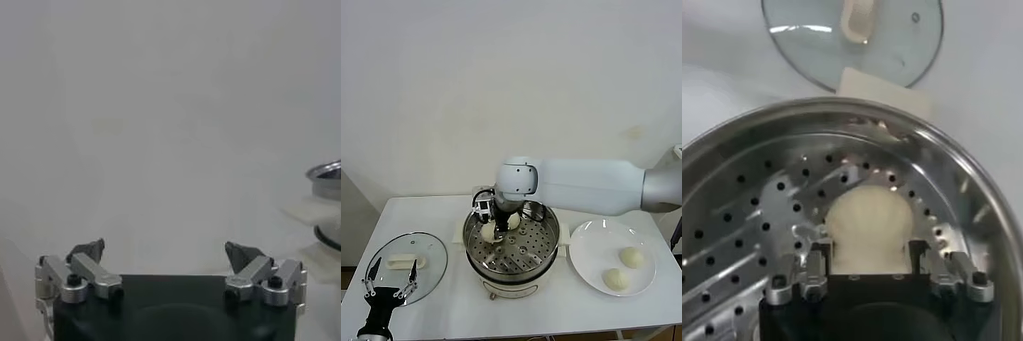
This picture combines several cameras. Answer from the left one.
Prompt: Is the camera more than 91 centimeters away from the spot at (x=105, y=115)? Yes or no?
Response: no

